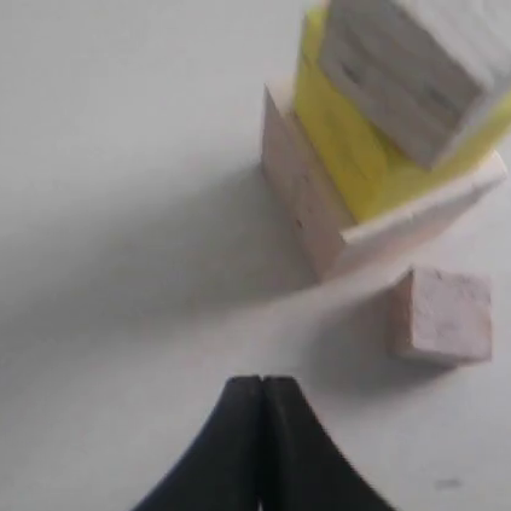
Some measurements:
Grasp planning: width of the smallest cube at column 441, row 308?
approximately 4.7 cm

